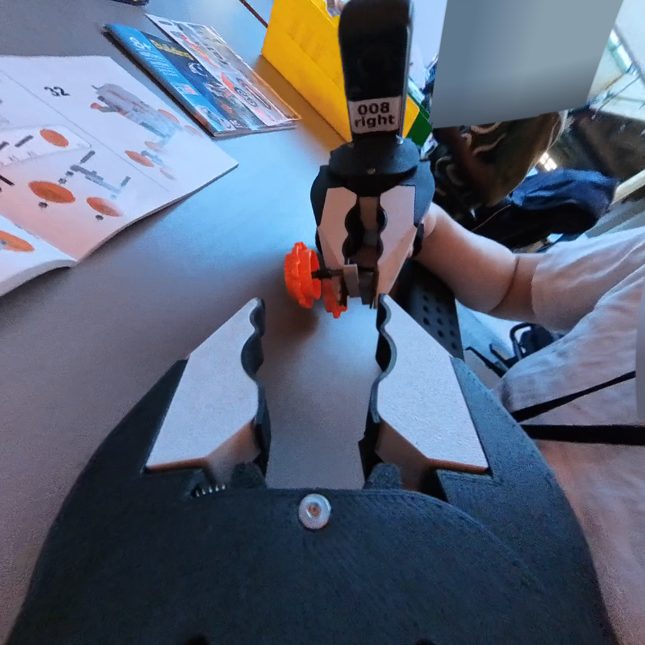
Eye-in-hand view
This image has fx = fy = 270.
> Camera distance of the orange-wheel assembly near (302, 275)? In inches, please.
6.0 inches
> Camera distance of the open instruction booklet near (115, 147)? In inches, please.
7.2 inches
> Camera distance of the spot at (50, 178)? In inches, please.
5.6 inches
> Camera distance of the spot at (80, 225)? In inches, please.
5.5 inches
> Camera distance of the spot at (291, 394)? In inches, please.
6.8 inches
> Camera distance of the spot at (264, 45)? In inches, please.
18.0 inches
